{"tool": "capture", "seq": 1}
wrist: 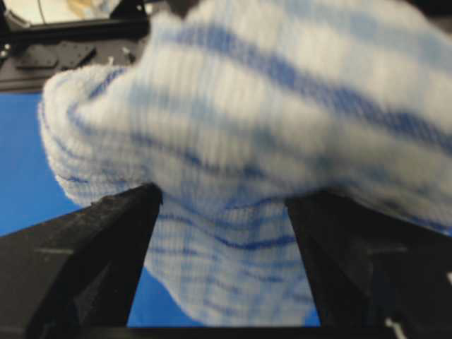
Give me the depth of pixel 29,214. Roughly 48.7cm.
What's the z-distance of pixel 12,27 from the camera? Looks like 74.5cm.
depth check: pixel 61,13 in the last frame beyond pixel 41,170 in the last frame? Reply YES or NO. YES
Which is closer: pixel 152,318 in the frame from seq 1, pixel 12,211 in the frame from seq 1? Looks like pixel 152,318 in the frame from seq 1.
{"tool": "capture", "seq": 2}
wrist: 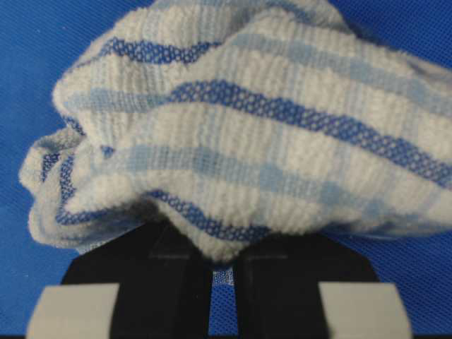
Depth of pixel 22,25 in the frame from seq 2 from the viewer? Close to 18.1cm.
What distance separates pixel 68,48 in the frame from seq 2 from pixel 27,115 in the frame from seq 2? Around 3.1cm, point to point.
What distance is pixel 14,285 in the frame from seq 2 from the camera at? Roughly 18.2cm from the viewpoint.
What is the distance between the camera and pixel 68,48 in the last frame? Pixel 68,48 in the last frame sits about 17.8cm away.
